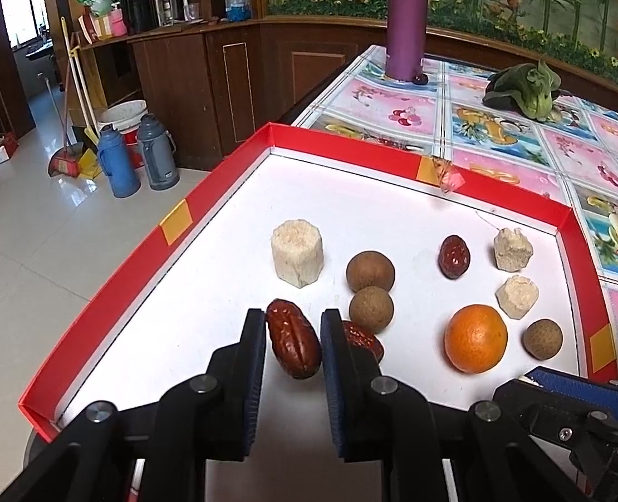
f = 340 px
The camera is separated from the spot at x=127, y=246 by 126.2 cm.
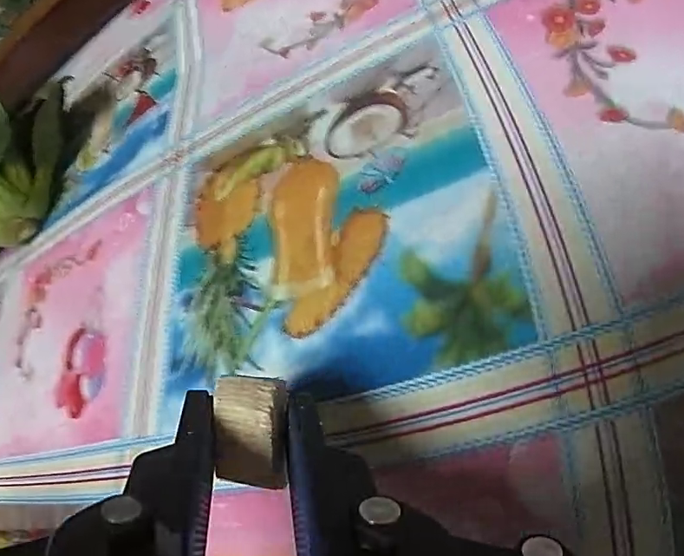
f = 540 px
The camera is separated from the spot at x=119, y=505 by 7.5 cm.
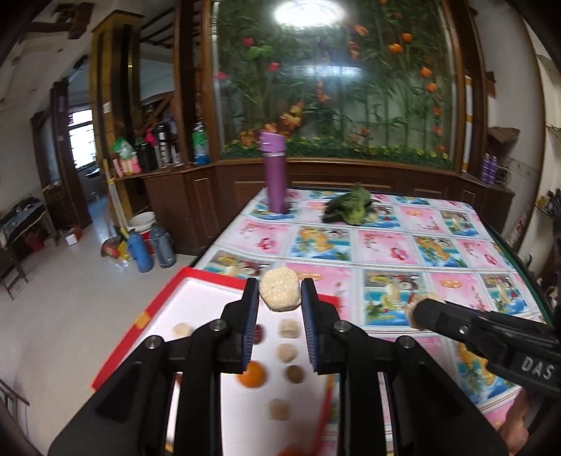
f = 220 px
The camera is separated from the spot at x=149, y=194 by 147.7 cm.
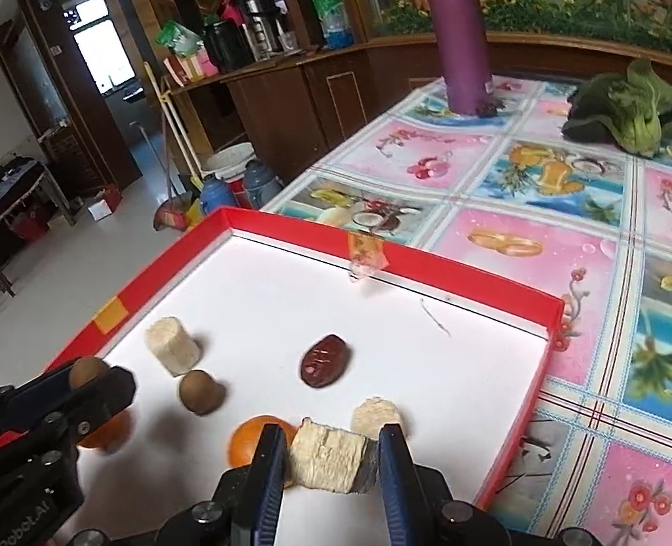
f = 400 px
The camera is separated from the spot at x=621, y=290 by 20.1 cm.
